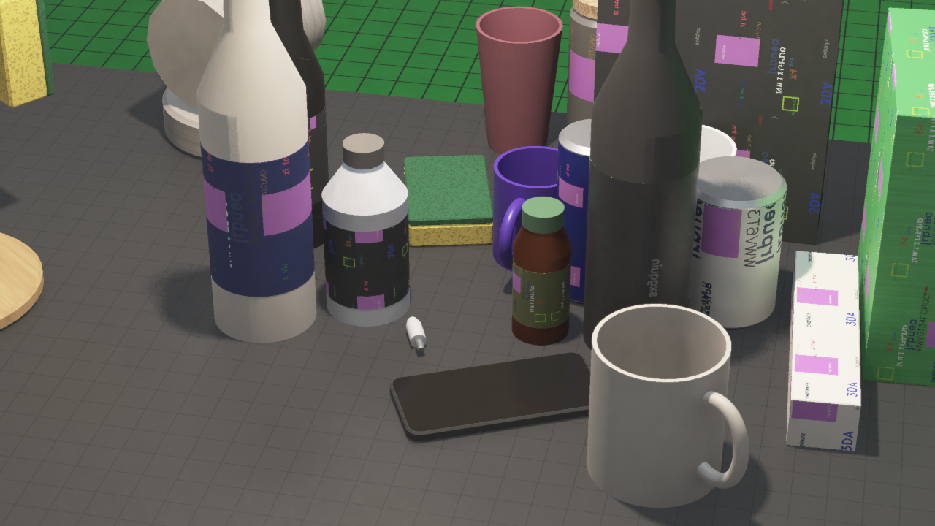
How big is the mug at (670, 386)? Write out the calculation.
Actual size ≈ 13.2 cm
Edges: (665, 507), (674, 305)
Apparent size = √((674 - 665)² + (507 - 305)²) = 202 px
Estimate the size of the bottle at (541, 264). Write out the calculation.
Actual size ≈ 11.1 cm
Edges: (539, 345), (543, 197)
Apparent size = √((543 - 539)² + (345 - 197)²) = 148 px
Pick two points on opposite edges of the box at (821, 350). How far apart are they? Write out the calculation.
Actual size ≈ 4.8 cm
Edges: (790, 349), (859, 352)
Apparent size = √((859 - 790)² + (352 - 349)²) = 69 px
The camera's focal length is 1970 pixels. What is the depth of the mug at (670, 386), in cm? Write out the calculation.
Distance from the camera = focal length · actual size / apparent size = 1970 · 13.2 / 202 = 128.7 cm
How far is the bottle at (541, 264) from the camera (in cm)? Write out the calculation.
Distance from the camera = focal length · actual size / apparent size = 1970 · 11.1 / 148 = 147.8 cm
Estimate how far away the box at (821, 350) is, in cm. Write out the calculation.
Distance from the camera = focal length · actual size / apparent size = 1970 · 4.8 / 69 = 137.0 cm
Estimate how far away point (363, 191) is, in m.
1.405
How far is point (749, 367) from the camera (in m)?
1.410
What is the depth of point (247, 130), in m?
1.343
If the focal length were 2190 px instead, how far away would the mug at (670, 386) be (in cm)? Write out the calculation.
Distance from the camera = focal length · actual size / apparent size = 2190 · 13.2 / 202 = 143.1 cm
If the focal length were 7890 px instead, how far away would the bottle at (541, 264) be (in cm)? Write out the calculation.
Distance from the camera = focal length · actual size / apparent size = 7890 · 11.1 / 148 = 591.8 cm
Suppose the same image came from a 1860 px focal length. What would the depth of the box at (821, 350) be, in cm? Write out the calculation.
Distance from the camera = focal length · actual size / apparent size = 1860 · 4.8 / 69 = 129.4 cm
